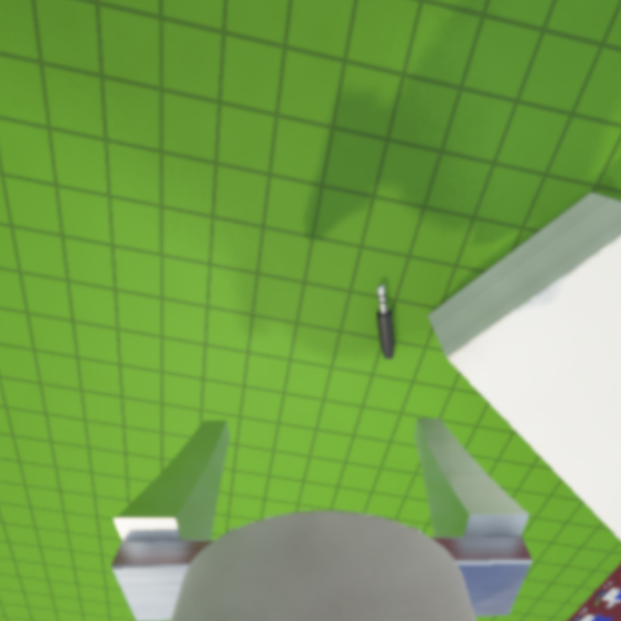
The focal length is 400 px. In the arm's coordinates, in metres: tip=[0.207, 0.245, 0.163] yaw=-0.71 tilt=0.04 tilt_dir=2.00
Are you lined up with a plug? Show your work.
Plug: pixel (385, 325)
Going straight down, the gripper lands at: (327, 322)
Gap right in the picture ≈ 0.027 m
Gap up in the picture ≈ 0.004 m
Picture right, in the arm's axes = (cos(yaw), sin(yaw)) = (cos(-0.71), sin(-0.71)) = (0.758, -0.652)
Picture up, in the arm's axes = (-sin(yaw), cos(yaw)) = (0.652, 0.758)
Move = gap right × picture right + gap up × picture up = 0.027 × (0.758, -0.652) + 0.004 × (0.652, 0.758) = (0.023, -0.015) m
Goal = tip + move = (0.207, 0.245) + (0.023, -0.015) = (0.230, 0.230) m
Length of the move = √(0.023² + (-0.015)²) = 0.027 m
Lined up (within 0.02 m)? 0.027 ≥ 0.02, so no
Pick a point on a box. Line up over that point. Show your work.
Box: pixel (614, 367)
Going straight down, the gripper lands at: (327, 322)
Gap right in the picture ≈ 0.116 m
Gap up in the picture ≈ 0.003 m
Picture right, in the arm's axes = (cos(yaw), sin(yaw)) = (cos(-0.71), sin(-0.71)) = (0.758, -0.652)
Picture up, in the arm's axes = (-sin(yaw), cos(yaw)) = (0.652, 0.758)
Move = gap right × picture right + gap up × picture up = 0.116 × (0.758, -0.652) + 0.003 × (0.652, 0.758) = (0.090, -0.073) m
Goal = tip + move = (0.207, 0.245) + (0.090, -0.073) = (0.297, 0.172) m
Length of the move = √(0.090² + (-0.073)²) = 0.116 m
Lined up already (within 0.02 m)? 0.116 ≥ 0.02, so no
